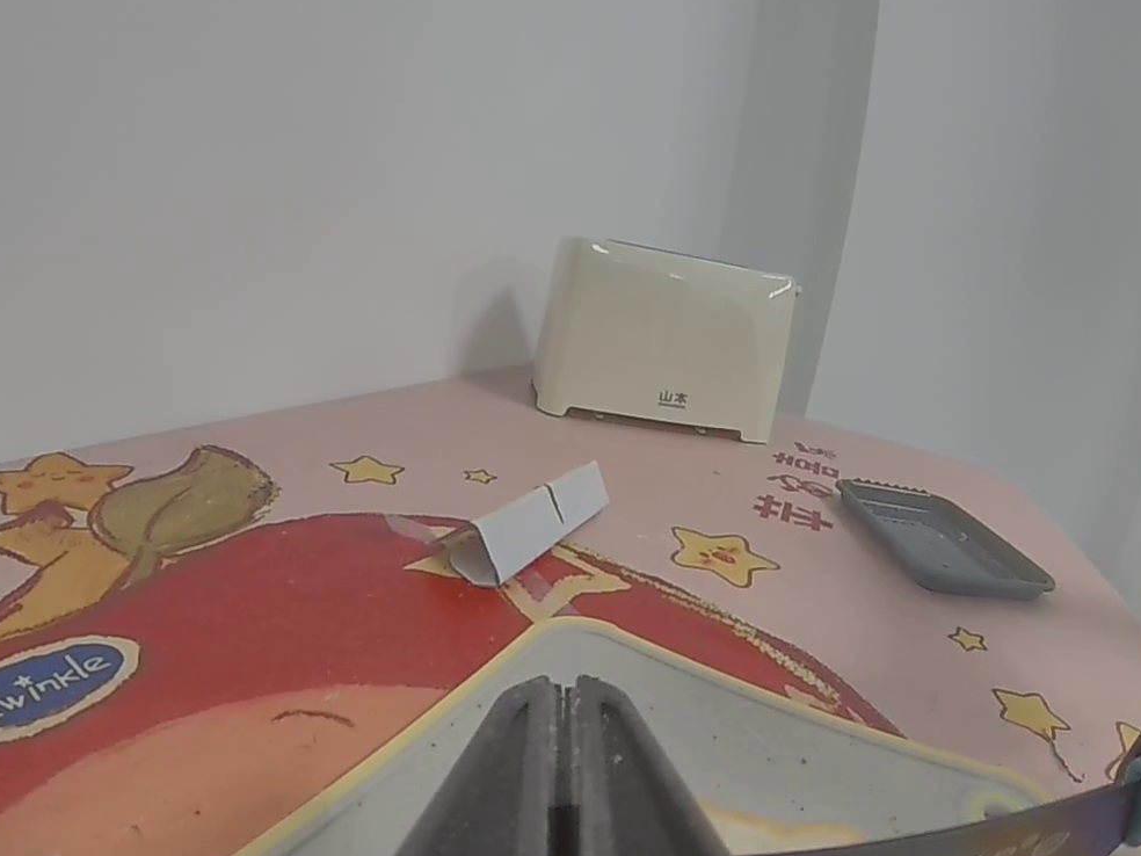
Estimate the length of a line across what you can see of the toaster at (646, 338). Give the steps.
True span ≈ 23.3 cm
Opposite edges: (543, 321), (786, 363)
Span in pixels = √((786 − 543)² + (363 − 321)²) = 247 px
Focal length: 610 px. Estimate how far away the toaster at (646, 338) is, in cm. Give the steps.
Depth = focal length × true span ÷ span in pixels = 610 × 23.3 ÷ 247 = 57.5 cm
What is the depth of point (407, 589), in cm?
23.7
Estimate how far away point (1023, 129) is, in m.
1.03
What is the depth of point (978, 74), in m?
1.05
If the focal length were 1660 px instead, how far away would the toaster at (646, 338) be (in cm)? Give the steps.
Depth = focal length × true span ÷ span in pixels = 1660 × 23.3 ÷ 247 = 156.6 cm
